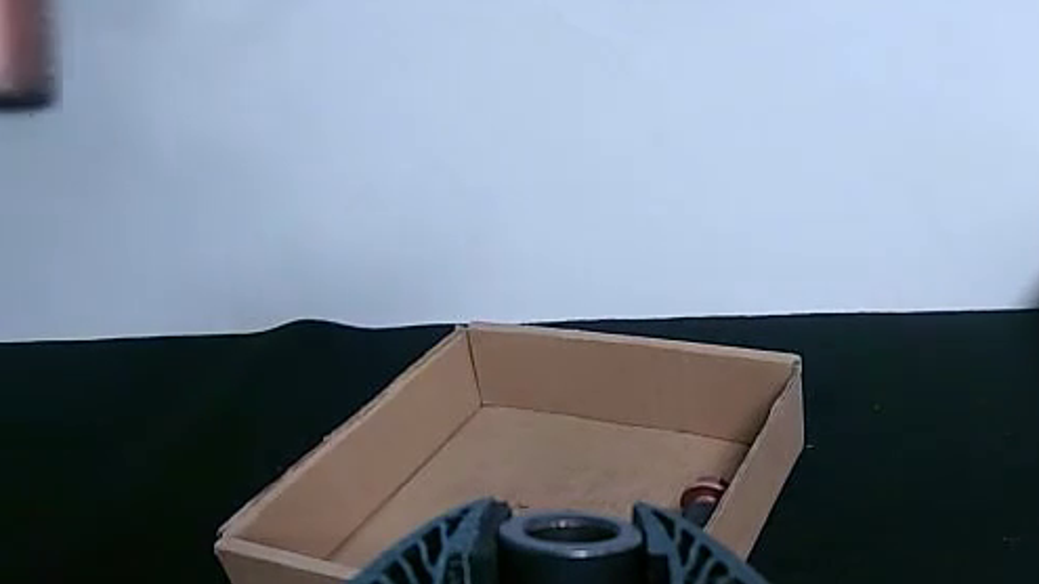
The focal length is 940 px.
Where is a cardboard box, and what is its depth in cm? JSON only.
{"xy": [401, 448], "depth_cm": 39.6}
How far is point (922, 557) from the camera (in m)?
0.320
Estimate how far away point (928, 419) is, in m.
0.391
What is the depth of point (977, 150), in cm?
42.7
